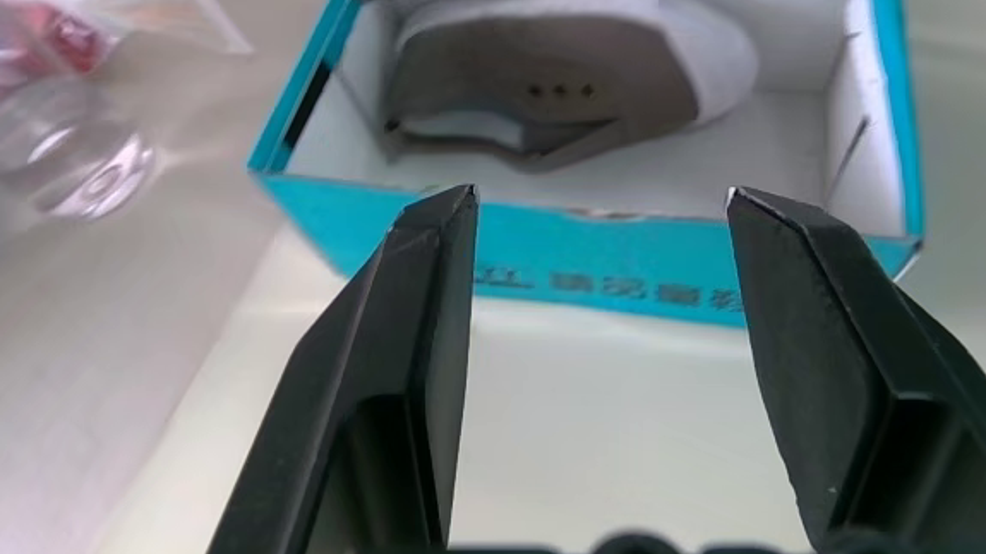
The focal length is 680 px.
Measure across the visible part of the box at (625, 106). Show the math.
Actual size ≈ 21.5 cm
Edges: (270, 119), (911, 97)
Size in the image = √((911 − 270)² + (119 − 97)²) = 641 px
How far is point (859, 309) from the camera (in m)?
0.067
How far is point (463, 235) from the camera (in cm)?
8.6
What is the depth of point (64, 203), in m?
0.311
